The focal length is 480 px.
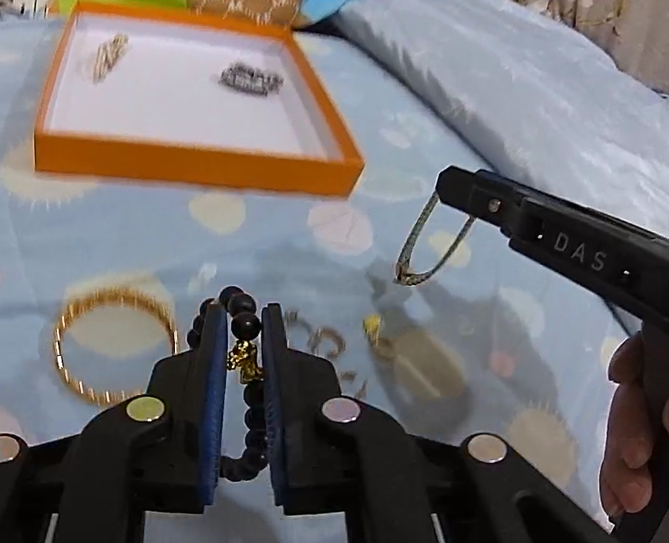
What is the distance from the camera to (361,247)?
304mm

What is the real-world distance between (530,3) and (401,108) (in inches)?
37.43

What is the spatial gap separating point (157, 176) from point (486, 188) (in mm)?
182

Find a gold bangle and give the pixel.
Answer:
[116, 346]

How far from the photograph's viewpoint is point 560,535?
0.183 feet

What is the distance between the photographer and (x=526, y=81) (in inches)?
23.30

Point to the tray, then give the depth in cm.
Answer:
(197, 169), 26.4 cm

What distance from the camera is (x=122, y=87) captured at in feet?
1.020

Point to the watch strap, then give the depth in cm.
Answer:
(421,246), 32.8 cm

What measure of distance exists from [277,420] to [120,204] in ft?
0.671

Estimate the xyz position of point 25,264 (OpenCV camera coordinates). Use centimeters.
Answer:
(-14.9, 0.1, 19.7)

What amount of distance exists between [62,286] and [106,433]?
0.539ft

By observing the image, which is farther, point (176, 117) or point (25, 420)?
point (176, 117)

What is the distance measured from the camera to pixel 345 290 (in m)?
0.274

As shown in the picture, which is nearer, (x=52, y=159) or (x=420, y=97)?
(x=52, y=159)

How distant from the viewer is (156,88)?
1.073 feet

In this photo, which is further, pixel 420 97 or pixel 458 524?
pixel 420 97

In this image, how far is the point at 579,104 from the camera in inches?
25.29

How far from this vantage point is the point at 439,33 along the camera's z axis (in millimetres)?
562

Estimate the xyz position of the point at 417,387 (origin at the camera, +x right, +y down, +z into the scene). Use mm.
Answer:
(46, 63, 252)

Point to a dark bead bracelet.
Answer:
(247, 326)
